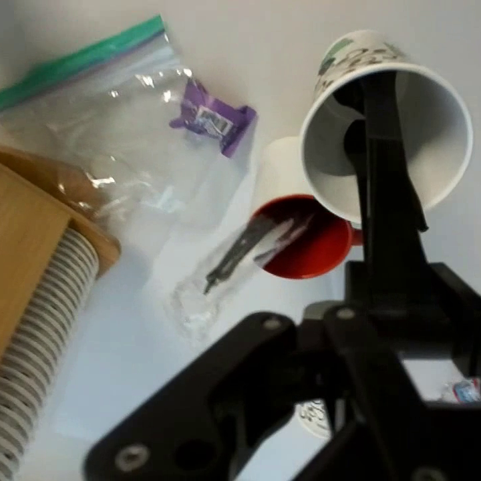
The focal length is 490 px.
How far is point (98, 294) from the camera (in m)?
0.582
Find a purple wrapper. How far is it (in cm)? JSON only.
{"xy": [212, 119], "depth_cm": 42.2}
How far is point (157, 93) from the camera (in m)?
0.421
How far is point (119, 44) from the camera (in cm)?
39.1
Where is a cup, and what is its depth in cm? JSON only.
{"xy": [434, 105], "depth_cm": 26.1}
